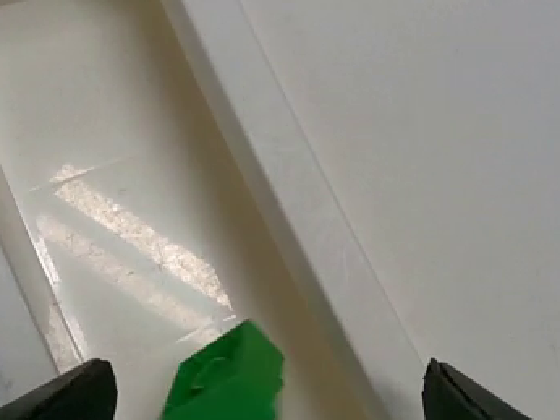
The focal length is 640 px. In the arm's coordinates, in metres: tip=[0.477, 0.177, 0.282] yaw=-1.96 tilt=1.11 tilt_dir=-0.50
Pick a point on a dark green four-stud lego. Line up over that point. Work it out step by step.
Dark green four-stud lego: at (227, 385)
Spot straight below the gripper: (233, 395)
Offset right in the image ≈ -0.002 m
Offset up in the image ≈ 0.003 m
Image right, in the arm's axes = (cos(yaw), sin(yaw)) = (cos(-1.96), sin(-1.96)) = (-0.379, -0.925)
Image up, in the arm's axes = (-sin(yaw), cos(yaw)) = (0.925, -0.379)
Move = offset right * image right + offset up * image up = -0.002 * (-0.379, -0.925) + 0.003 * (0.925, -0.379) = (0.004, 0.001) m
Target = tip + move = (0.477, 0.177) + (0.004, 0.001) = (0.481, 0.178) m
Length of the move = sqrt(0.004^2 + 0.001^2) = 0.004 m
Lined up to begin with (within 0.02 m)? 0.004 < 0.02, so yes
